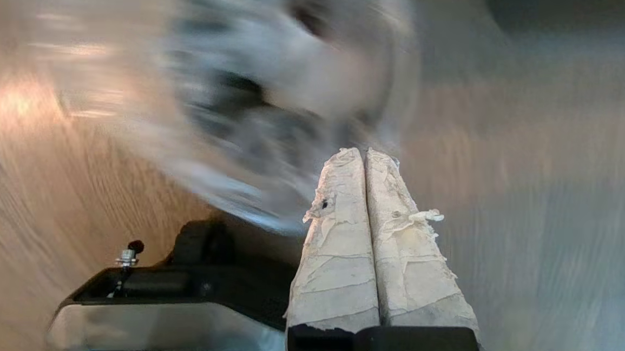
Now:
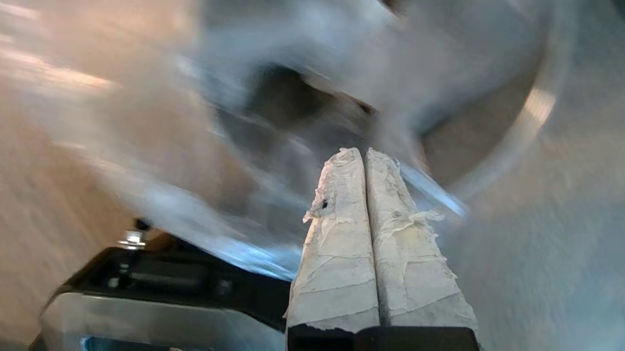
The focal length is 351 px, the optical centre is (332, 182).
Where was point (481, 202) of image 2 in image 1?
[434, 199]
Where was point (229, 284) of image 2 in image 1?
[210, 286]
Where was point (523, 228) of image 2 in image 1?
[476, 220]
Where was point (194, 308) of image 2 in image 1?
[180, 306]
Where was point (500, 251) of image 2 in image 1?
[462, 245]
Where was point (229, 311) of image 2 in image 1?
[211, 304]
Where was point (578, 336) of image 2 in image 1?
[555, 324]
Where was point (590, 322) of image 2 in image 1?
[562, 308]
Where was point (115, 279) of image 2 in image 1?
[111, 294]
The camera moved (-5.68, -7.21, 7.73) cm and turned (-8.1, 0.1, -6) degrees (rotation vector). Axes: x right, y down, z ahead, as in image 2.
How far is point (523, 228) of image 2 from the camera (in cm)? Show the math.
Same point in image 1: (476, 220)
Lens distortion: small
Without the rotation = (476, 220) rotated by (8.1, -0.1, 6) degrees = (472, 185)
Disparity in x = 472 - 523 = -51 px
Pixels from centre = 472 - 332 = 140 px
Depth = (focal length · move right - pixels from centre · move ahead) / disparity = (351 · (-5.68) - 140 · 7.73) / (-51) = (-1993.68 - 1082.2) / (-51) = -3075.88 / (-51) = 60.3 cm
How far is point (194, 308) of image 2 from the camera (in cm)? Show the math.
Same point in image 1: (180, 306)
Lens distortion: small
Without the rotation = (180, 306) rotated by (8.1, -0.1, 6) degrees = (175, 237)
Disparity in y = 237 - 308 = -71 px
Pixels from centre = 237 - 182 = 55 px
Depth = (focal length · move down - pixels from centre · move ahead) / disparity = (351 · (-7.21) - 55 · 7.73) / (-71) = (-2530.71 - 425.15) / (-71) = -2955.86 / (-71) = 41.6 cm
